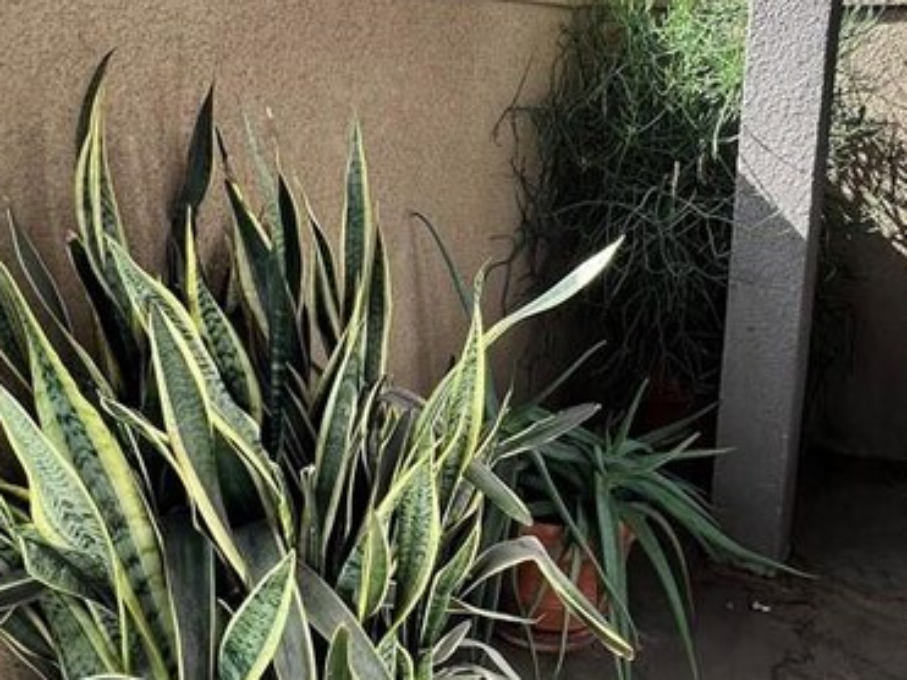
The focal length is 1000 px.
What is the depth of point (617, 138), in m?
2.102
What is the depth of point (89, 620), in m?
1.004
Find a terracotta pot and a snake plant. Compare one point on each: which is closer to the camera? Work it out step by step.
Terracotta pot: pixel (548, 602), depth ≈ 180.3 cm
Snake plant: pixel (196, 578), depth ≈ 97.6 cm
Comparison: 97.6 < 180.3
Answer: snake plant
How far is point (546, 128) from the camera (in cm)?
214.2
